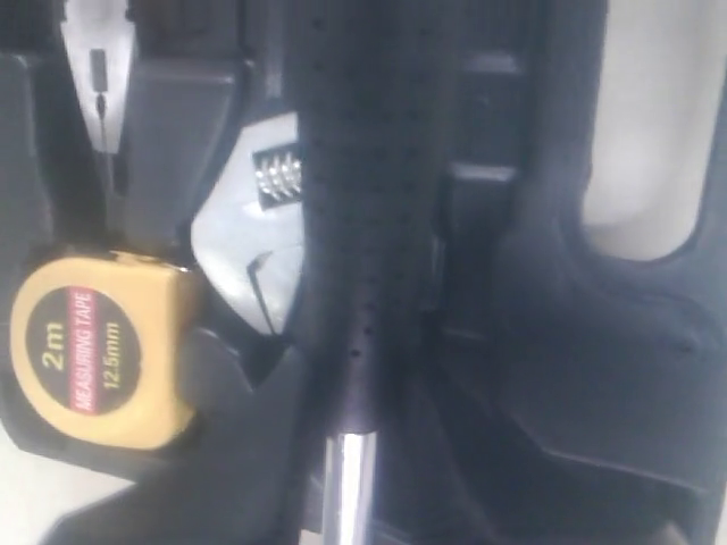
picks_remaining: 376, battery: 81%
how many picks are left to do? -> 376 picks
I want to know how far the silver adjustable wrench at column 244, row 244 is from the camera. Round it. -> approximately 15 centimetres
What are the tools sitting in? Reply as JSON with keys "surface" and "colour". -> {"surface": "moulded tool case", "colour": "black"}
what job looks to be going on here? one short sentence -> It looks like hand tools are being taken out of or put back into their case.
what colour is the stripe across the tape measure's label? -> red
is the yellow tape measure at column 97, row 348 further away than 10 centimetres from cam
(Y/N) -> Y
